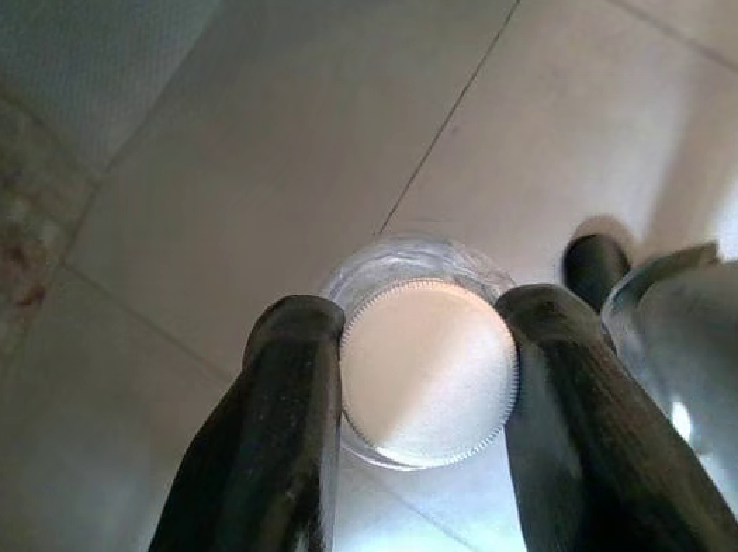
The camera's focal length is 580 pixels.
The picture puts the spot at pixel (470, 408) at a depth of 8.7 cm.
Checking the spot at pixel (465, 392) against the spot at pixel (627, 205), the farther from the camera turns out to be the spot at pixel (627, 205).
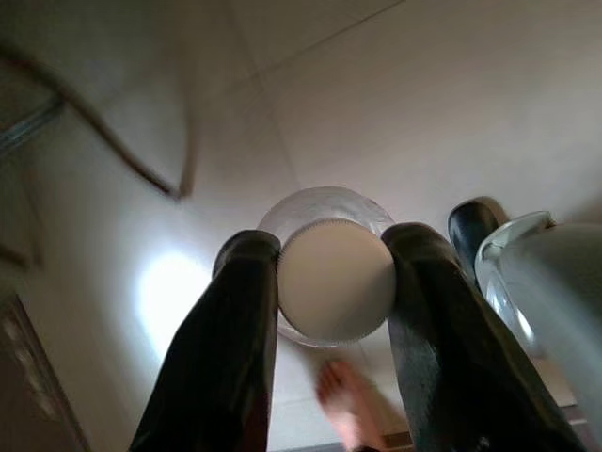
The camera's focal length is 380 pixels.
The picture puts the spot at pixel (184, 324) at a depth of 7.2 cm.
Checking the spot at pixel (219, 227) against the spot at pixel (69, 274), the farther from the camera turns out to be the spot at pixel (69, 274).
